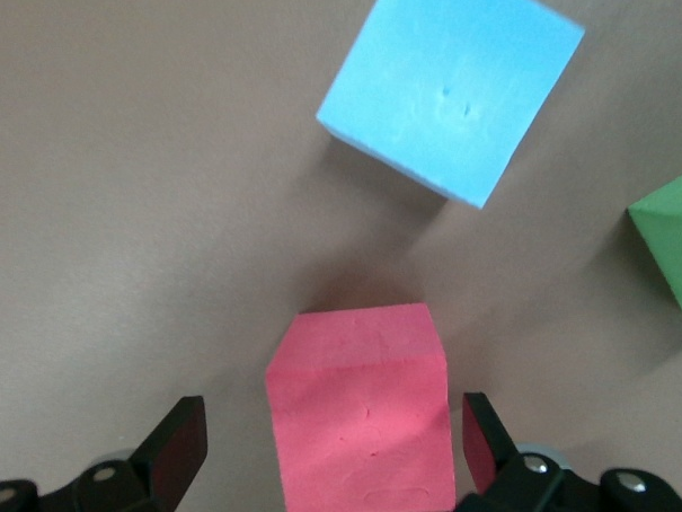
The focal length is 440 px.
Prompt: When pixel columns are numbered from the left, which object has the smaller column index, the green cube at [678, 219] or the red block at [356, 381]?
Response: The red block

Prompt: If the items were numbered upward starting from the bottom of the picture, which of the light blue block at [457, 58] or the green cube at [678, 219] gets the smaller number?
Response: The green cube

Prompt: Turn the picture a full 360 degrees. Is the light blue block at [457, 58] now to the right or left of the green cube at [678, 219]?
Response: Left

